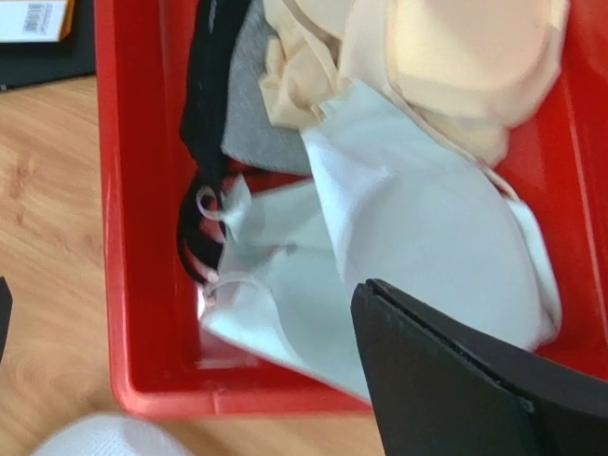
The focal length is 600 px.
- the pale grey-white garment seen at (432, 232) z-depth: 348 mm.
- the point at (271, 274) z-depth: 348 mm.
- the beige bra seen at (432, 8) z-depth: 360 mm.
- the point at (33, 194) z-depth: 425 mm.
- the point at (226, 251) z-depth: 362 mm.
- the point at (446, 144) z-depth: 375 mm.
